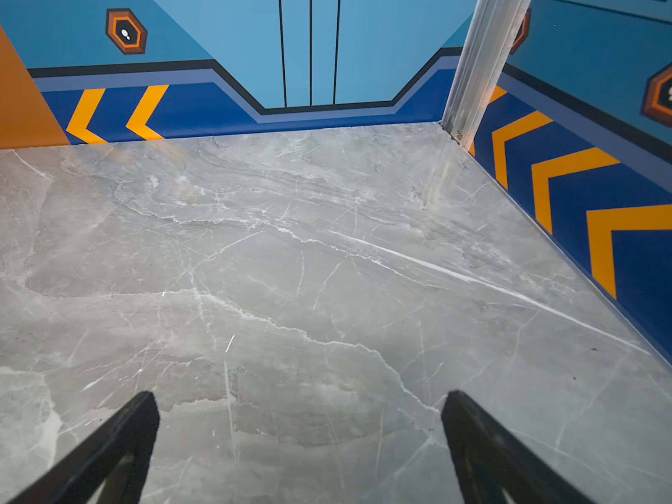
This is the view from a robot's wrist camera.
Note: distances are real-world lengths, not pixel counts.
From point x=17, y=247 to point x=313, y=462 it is 305 mm.
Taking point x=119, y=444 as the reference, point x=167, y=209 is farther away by 200 mm.
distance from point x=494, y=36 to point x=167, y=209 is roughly 448 mm
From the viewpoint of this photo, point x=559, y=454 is 168 mm away.
